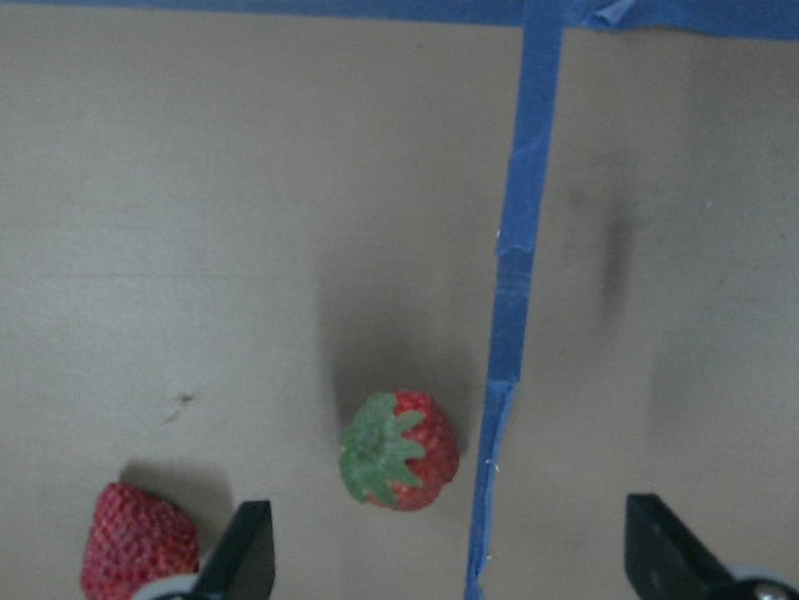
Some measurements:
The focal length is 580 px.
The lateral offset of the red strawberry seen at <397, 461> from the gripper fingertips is 0.013 meters left.
